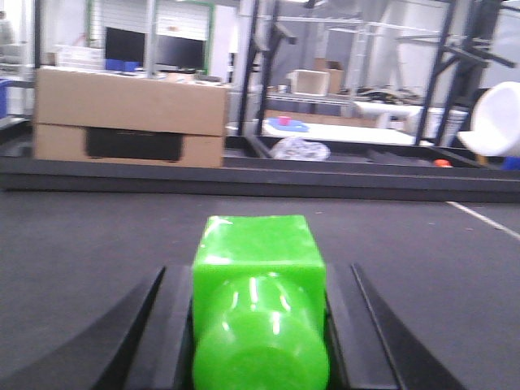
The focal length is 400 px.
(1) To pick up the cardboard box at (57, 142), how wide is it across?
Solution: 3.0 inches, roughly.
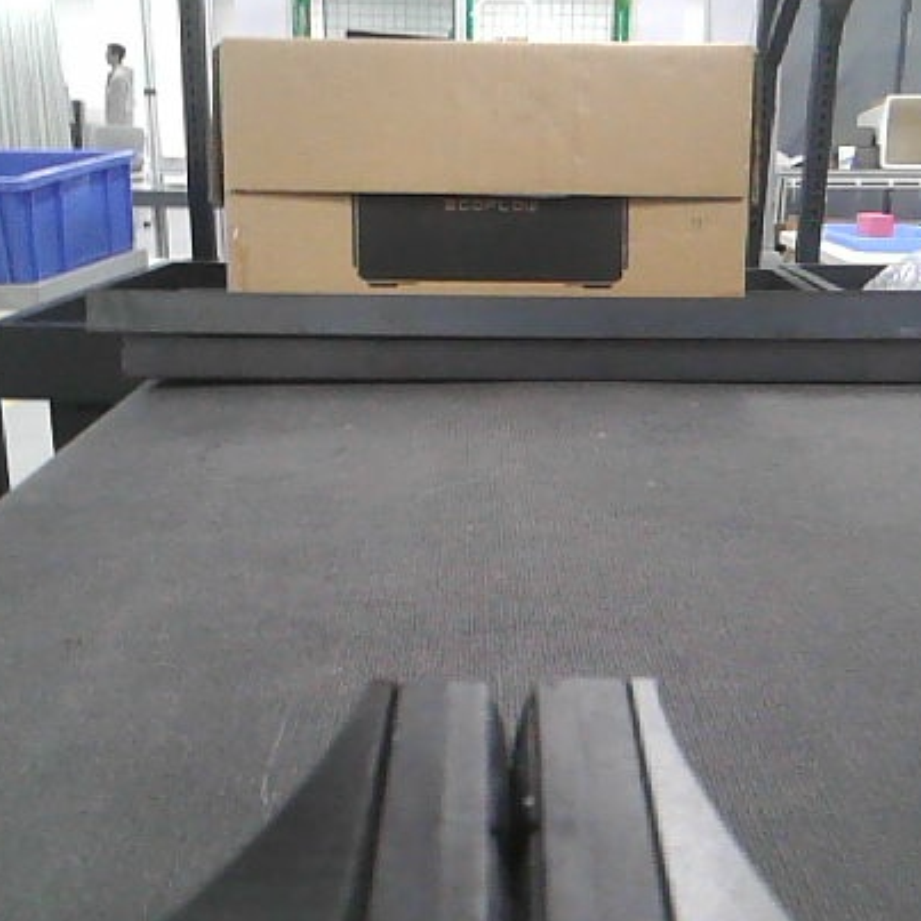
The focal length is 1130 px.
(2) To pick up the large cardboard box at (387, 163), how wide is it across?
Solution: 7.9 inches, roughly.
